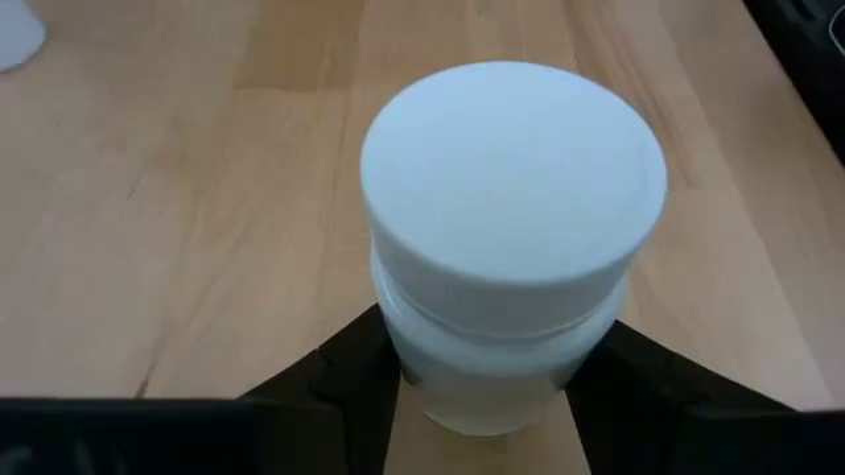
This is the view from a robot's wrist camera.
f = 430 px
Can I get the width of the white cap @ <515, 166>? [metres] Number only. 0.035
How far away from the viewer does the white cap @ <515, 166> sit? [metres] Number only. 0.054
